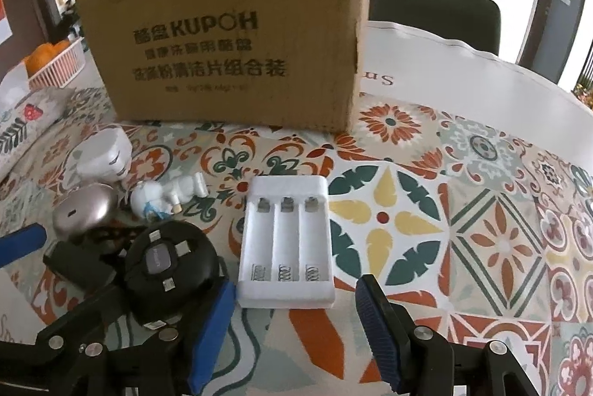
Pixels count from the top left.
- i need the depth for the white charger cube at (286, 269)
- 13.2 cm.
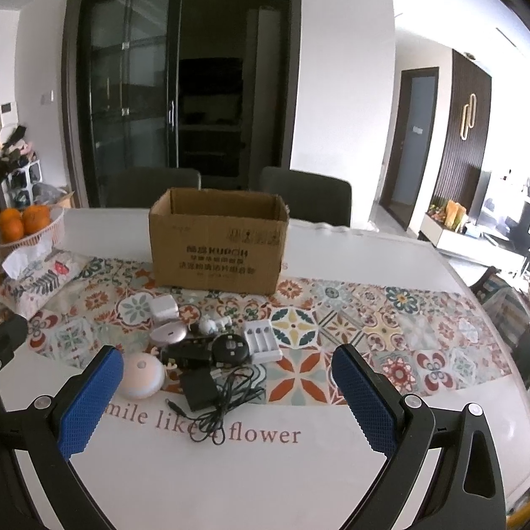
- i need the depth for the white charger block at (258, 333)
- 40.5 cm.
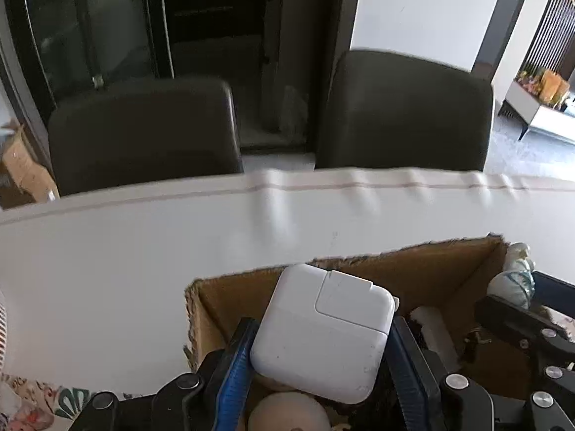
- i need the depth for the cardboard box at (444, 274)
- 23.5 cm.
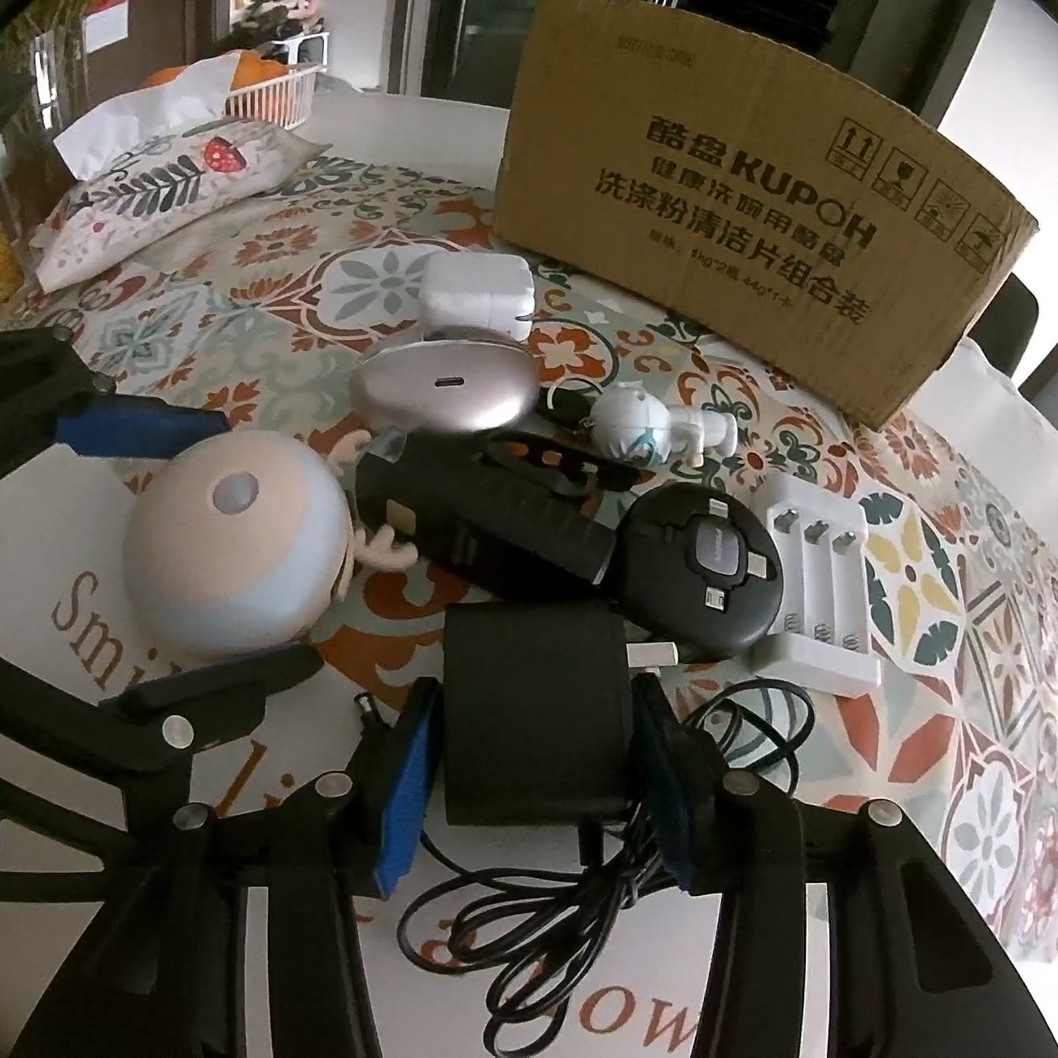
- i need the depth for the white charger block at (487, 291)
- 16.7 cm.
